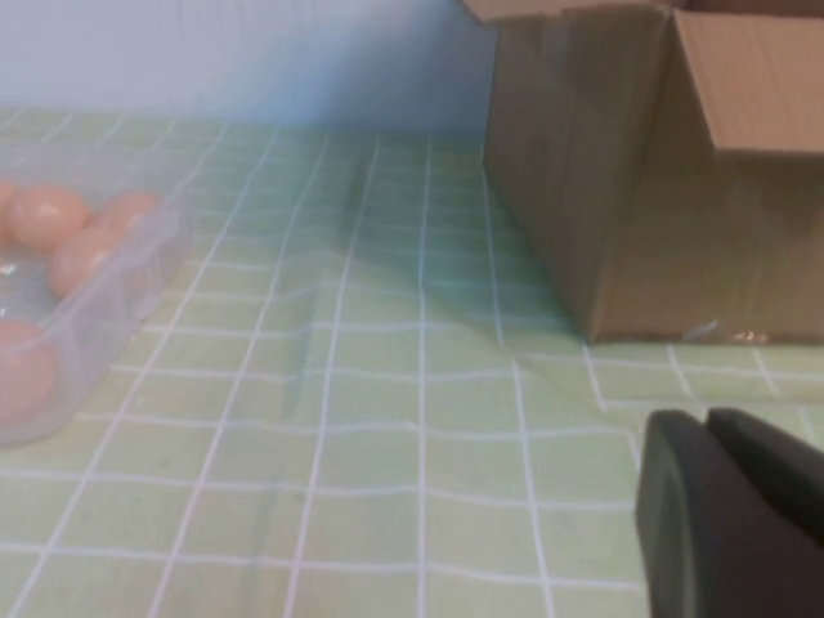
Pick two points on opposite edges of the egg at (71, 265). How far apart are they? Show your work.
True size ≈ 4.1 cm
Opposite edges: (50, 286), (108, 229)
Size in pixels = √((108 - 50)² + (286 - 229)²) = 81 px
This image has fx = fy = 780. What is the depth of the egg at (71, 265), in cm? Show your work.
Depth = focal length · true size / size in pixels = 780 · 4.1 / 81 = 39.5 cm
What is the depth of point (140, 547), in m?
0.295
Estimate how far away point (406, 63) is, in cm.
67.2
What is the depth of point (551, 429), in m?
0.358
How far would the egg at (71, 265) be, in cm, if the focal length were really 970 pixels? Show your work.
Depth = focal length · true size / size in pixels = 970 · 4.1 / 81 = 49.1 cm
